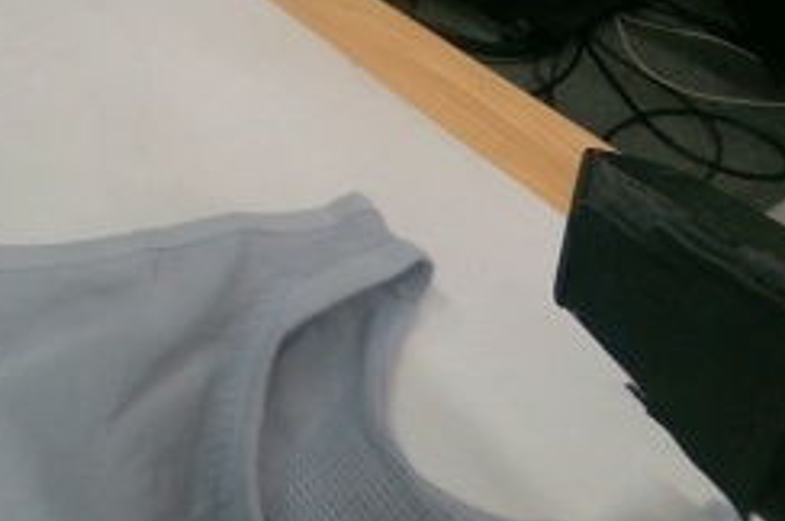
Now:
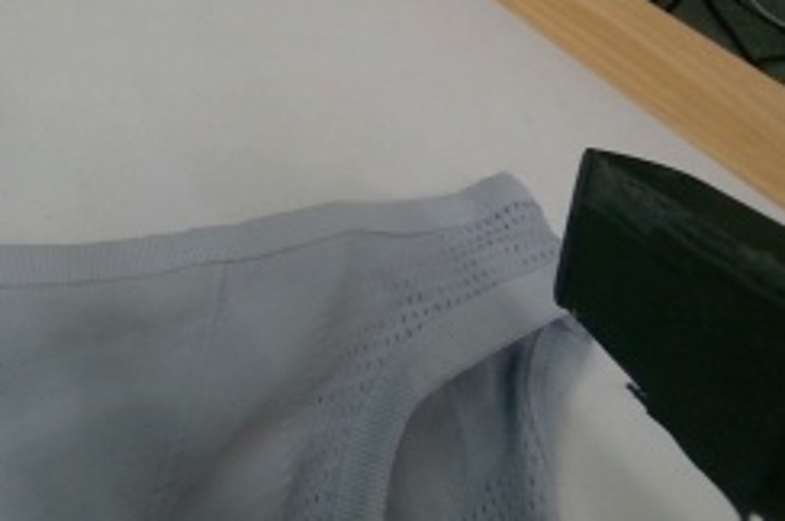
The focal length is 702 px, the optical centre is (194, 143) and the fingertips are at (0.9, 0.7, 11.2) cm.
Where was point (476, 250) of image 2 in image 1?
[332, 241]
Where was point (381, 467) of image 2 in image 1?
[262, 376]
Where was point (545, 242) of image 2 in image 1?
[381, 236]
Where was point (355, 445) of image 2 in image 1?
[246, 366]
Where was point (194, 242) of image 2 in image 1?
[136, 240]
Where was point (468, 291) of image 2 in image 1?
[324, 266]
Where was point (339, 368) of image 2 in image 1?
[235, 316]
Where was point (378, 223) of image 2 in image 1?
[263, 225]
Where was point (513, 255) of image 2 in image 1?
[357, 244]
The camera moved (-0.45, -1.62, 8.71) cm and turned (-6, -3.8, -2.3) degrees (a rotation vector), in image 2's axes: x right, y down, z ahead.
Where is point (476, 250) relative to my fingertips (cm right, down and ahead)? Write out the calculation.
In image 1: (332, 241)
Lens distortion: small
With the camera's turn undone = (332, 241) rotated by (6, 3.8, 2.3) degrees = (377, 174)
Shift in x = 377 - 476 = -99 px
Pixels from centre = 377 - 194 = 183 px
Depth = (focal length * move right - pixels from centre * move ahead) / shift = (702 * (-0.45) - 183 * 8.71) / (-99) = (-315.9 - 1593.93) / (-99) = -1909.83 / (-99) = 19.3 cm
Right of the camera = (x - centre x) * depth / focal length = (476 - 194) * 19.3 / 702 = 7.8 cm
Down from the camera = (y - centre y) * depth / focal length = (250 - 143) * 19.3 / 702 = 2.9 cm
From the fingertips = (right, down, depth) - fingertips = (7.8, 2.9, 19.3) - (0.9, 0.7, 11.2) = (6.9, 2.2, 8.1) cm
Between the fingers? no
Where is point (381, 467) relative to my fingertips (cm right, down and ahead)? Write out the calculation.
In image 1: (262, 376)
Lens distortion: small
With the camera's turn undone = (262, 376) rotated by (6, 3.8, 2.3) degrees = (299, 302)
Shift in y = 302 - 467 = -165 px
Pixels from centre = 302 - 143 = 159 px
Depth = (focal length * move down - pixels from centre * move ahead) / shift = (702 * (-1.62) - 159 * 8.71) / (-165) = (-1137.24 - 1384.89) / (-165) = -2522.13 / (-165) = 15.3 cm
Right of the camera = (x - centre x) * depth / focal length = (381 - 194) * 15.3 / 702 = 4.1 cm
Down from the camera = (y - centre y) * depth / focal length = (467 - 143) * 15.3 / 702 = 7.1 cm
From the fingertips = (right, down, depth) - fingertips = (4.1, 7.1, 15.3) - (0.9, 0.7, 11.2) = (3.2, 6.4, 4.1) cm
Between the fingers? no
